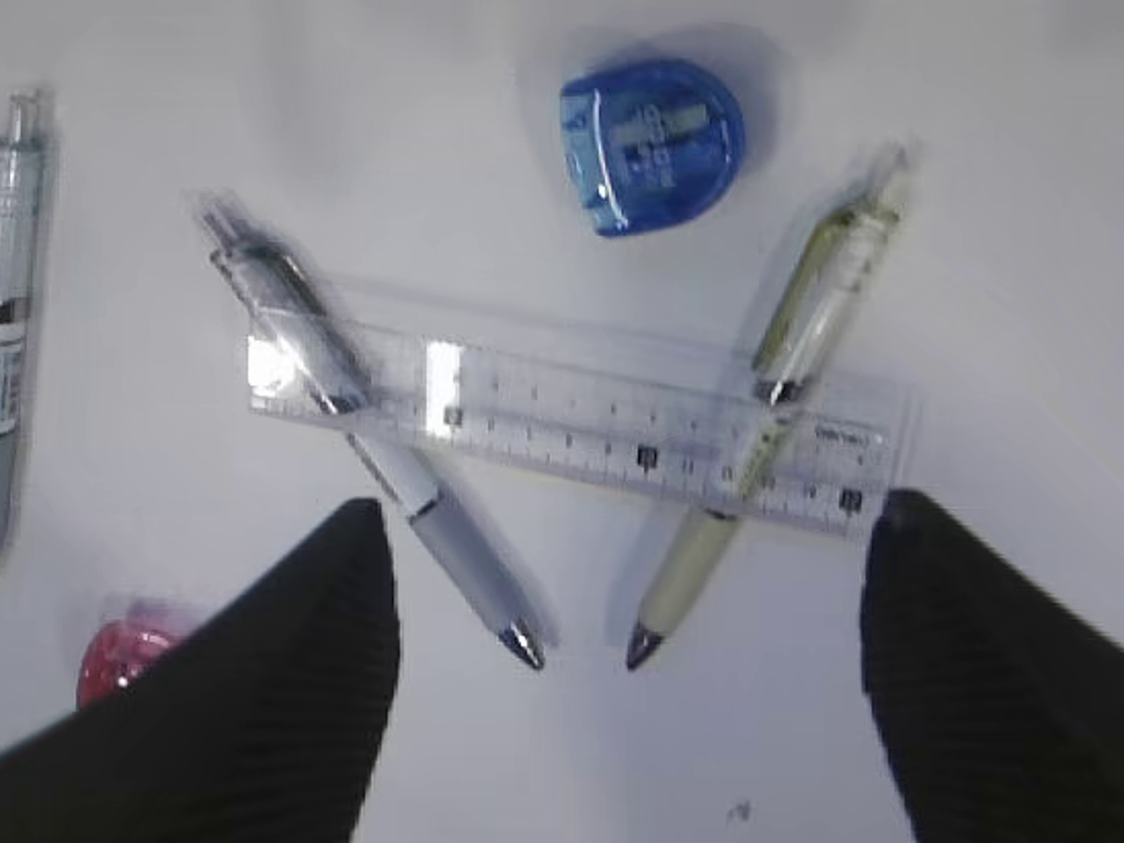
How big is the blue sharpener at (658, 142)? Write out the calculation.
Actual size ≈ 4.0 cm
Endpoints: (569, 165), (740, 123)
Size in the image = √((740 - 569)² + (165 - 123)²) = 176 px
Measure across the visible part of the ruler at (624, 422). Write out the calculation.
Actual size ≈ 17.1 cm
Endpoints: (249, 369), (897, 462)
Size in the image = √((897 - 249)² + (462 - 369)²) = 655 px
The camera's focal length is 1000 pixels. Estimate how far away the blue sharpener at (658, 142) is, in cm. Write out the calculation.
Depth = focal length × actual size / size in the image = 1000 × 4.0 / 176 = 22.7 cm
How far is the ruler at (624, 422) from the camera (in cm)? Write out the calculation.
Depth = focal length × actual size / size in the image = 1000 × 17.1 / 655 = 26.1 cm
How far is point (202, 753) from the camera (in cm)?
7.1
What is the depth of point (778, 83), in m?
0.231
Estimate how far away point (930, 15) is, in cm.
22.1
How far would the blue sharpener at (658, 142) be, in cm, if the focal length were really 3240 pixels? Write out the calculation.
Depth = focal length × actual size / size in the image = 3240 × 4.0 / 176 = 73.6 cm
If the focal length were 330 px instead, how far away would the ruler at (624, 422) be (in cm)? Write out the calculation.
Depth = focal length × actual size / size in the image = 330 × 17.1 / 655 = 8.6 cm
